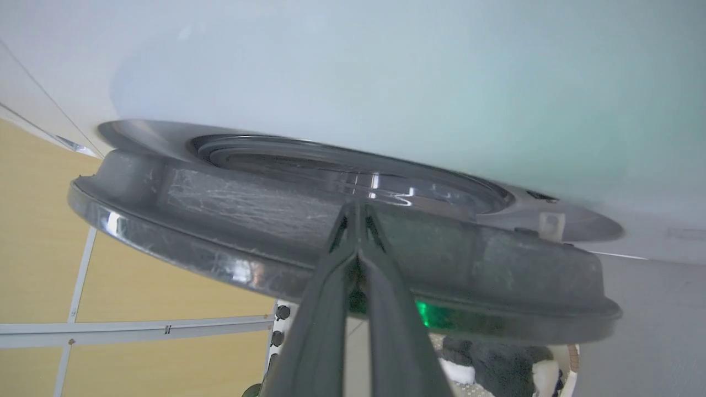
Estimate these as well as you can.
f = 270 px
Query: What distance separates the spot at (x=472, y=359) from the camera?
Result: 51.8 centimeters
Query: Would you say the spot at (x=629, y=374) sits under 90 centimeters away from the camera? (Y/N)
Result: Y
Query: i need the depth for the spot at (x=116, y=353)
Result: 81.2 centimeters
Query: depth from camera for the spot at (x=110, y=320)
Result: 81.2 centimeters
